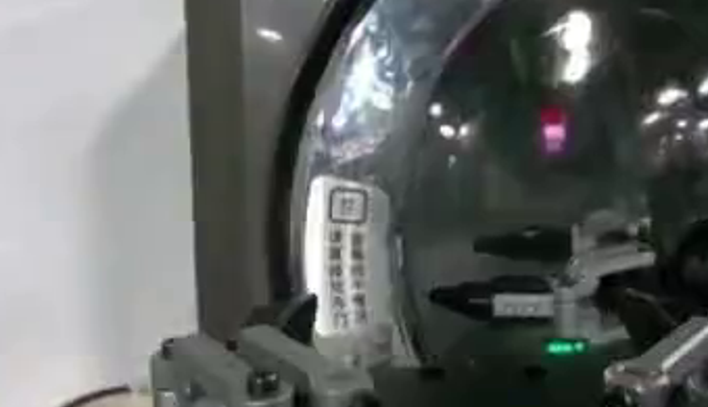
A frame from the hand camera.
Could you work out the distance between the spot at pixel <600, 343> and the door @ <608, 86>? approx 24.5 centimeters
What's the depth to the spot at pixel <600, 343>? Close to 31.0 centimeters.
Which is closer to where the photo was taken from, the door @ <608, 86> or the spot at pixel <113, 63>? The door @ <608, 86> sits closer.
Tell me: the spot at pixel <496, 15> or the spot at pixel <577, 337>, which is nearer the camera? The spot at pixel <577, 337> is in front.
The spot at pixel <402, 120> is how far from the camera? Somewhere near 46.8 centimeters.
